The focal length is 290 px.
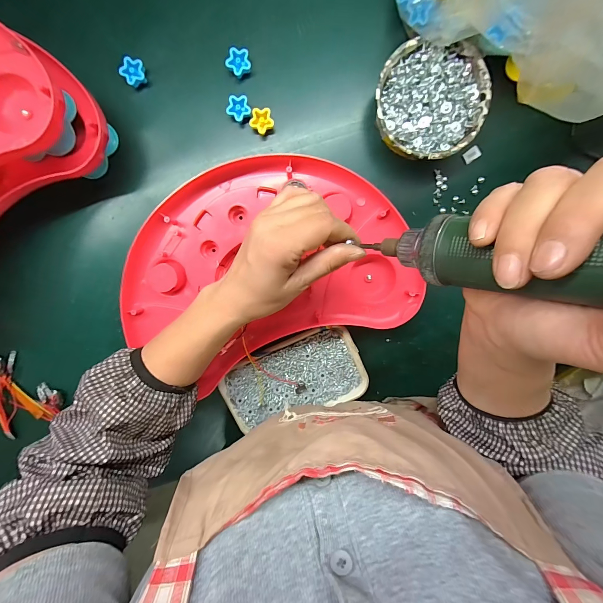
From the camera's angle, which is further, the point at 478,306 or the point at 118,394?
the point at 118,394

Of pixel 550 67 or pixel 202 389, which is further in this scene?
pixel 202 389

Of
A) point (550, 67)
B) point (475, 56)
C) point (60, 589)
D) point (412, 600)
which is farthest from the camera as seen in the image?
point (475, 56)

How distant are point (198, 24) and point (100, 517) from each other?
50.0 centimetres

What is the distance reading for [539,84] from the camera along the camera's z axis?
0.234 meters

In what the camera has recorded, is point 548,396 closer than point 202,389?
Yes

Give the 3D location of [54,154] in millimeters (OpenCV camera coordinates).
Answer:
(-262, -156, 312)

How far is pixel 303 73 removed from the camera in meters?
0.343

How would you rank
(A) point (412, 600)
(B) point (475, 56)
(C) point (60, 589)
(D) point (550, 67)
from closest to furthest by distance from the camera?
1. (A) point (412, 600)
2. (C) point (60, 589)
3. (D) point (550, 67)
4. (B) point (475, 56)

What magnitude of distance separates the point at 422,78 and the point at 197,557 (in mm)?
451

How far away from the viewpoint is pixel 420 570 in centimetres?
15.8

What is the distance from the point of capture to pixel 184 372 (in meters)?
0.261

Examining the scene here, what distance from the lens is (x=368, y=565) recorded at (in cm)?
16.5

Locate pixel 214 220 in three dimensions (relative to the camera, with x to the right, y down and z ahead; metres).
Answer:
(-0.098, -0.092, 0.333)

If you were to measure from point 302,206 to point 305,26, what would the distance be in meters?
0.258

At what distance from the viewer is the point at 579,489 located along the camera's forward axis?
21.4 cm

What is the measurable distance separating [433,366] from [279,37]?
1.433 ft

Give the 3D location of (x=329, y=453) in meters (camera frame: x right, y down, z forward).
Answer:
(0.020, 0.104, 0.201)

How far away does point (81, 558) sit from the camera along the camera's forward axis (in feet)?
0.637

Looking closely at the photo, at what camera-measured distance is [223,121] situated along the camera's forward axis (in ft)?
1.143

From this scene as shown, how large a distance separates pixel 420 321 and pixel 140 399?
1.061 ft

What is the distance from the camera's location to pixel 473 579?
5.93 inches

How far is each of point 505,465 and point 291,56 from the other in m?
0.471
